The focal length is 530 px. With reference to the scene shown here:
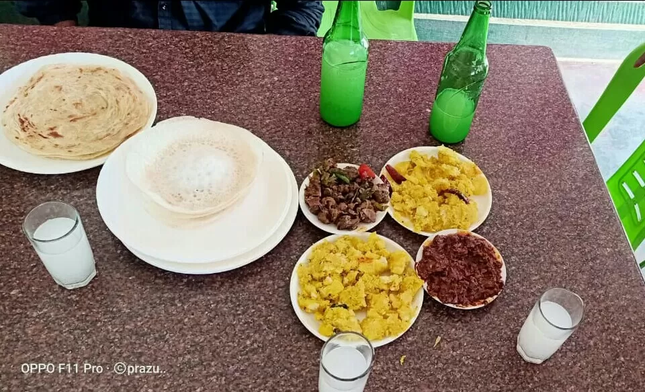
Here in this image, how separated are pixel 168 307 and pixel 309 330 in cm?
26

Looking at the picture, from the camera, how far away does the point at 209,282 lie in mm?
997

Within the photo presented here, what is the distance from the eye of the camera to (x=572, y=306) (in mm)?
886

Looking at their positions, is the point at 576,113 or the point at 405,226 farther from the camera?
the point at 576,113

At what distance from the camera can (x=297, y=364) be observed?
0.89 metres

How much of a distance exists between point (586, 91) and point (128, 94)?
2398 millimetres

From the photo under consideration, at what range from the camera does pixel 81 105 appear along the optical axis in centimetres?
122

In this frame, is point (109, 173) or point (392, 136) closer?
point (109, 173)

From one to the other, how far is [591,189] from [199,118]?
0.89m

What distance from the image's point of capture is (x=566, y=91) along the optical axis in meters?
1.45

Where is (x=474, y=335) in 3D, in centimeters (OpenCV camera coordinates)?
(27, 25, 94)

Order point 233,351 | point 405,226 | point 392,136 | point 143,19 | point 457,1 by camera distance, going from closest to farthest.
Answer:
point 233,351 → point 405,226 → point 392,136 → point 143,19 → point 457,1

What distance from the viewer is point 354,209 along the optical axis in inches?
42.2

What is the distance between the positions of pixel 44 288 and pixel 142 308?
0.61 feet

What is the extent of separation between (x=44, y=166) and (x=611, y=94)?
1.48 meters

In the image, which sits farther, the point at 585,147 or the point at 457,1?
the point at 457,1

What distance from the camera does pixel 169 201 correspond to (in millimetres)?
1018

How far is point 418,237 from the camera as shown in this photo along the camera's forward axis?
3.58 feet

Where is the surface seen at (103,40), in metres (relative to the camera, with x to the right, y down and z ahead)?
(-0.61, -0.44, 1.49)

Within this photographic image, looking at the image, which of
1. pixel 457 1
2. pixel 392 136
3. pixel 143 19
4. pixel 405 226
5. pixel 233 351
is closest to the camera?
pixel 233 351

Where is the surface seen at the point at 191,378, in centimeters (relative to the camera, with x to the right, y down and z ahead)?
(-22, 30, 87)

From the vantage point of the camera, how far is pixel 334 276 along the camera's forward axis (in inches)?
37.9

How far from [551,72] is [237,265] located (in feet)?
3.52
